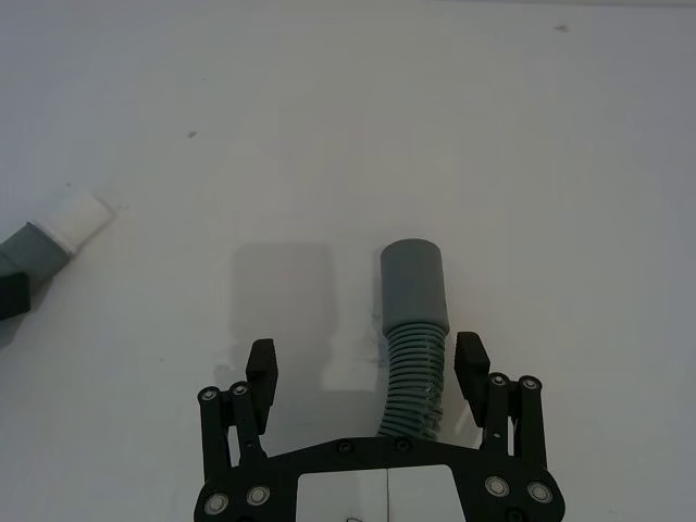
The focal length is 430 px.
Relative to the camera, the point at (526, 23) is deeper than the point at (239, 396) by 19 cm.
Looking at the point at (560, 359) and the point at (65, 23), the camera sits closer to the point at (560, 359).
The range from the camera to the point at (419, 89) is 30 cm.
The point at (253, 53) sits 32 cm from the camera.
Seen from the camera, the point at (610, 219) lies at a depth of 24 cm.
